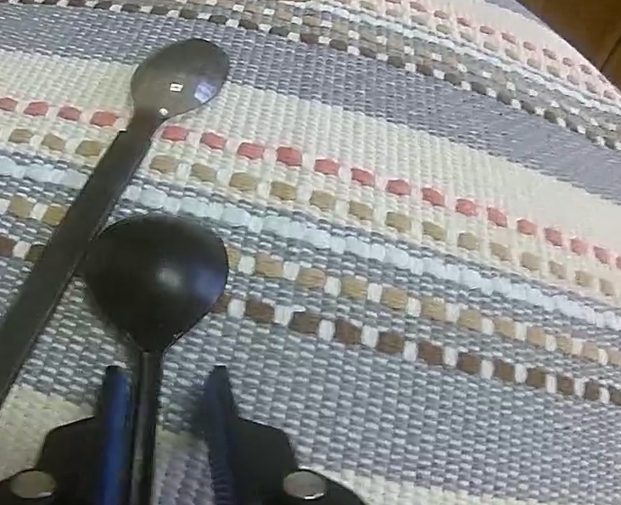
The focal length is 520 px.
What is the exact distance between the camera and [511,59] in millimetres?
242

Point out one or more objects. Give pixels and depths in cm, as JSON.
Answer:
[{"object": "black spoon", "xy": [155, 278], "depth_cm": 12.5}, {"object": "woven striped mat", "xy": [465, 182], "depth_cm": 18.7}, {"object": "metal spoon", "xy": [84, 210], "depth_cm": 14.3}]

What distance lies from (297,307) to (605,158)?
177 mm

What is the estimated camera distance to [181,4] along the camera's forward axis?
0.209 meters

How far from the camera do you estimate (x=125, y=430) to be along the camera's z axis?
90mm

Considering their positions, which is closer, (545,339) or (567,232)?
(545,339)

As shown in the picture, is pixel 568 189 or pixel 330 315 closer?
pixel 330 315

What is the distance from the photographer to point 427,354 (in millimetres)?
149

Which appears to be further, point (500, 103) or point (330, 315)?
point (500, 103)

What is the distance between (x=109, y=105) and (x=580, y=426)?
0.644 ft

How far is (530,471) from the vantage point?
139 mm

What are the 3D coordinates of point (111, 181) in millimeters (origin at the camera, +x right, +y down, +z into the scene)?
(-60, -22, 149)

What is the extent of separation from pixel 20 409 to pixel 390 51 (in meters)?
0.200

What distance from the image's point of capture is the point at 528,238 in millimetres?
182

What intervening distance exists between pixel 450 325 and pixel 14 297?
128 millimetres

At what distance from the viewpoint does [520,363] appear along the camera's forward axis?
15.5 centimetres

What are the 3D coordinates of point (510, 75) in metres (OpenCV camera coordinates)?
(0.102, -0.084, 0.233)

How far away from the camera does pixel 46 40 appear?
0.183 m
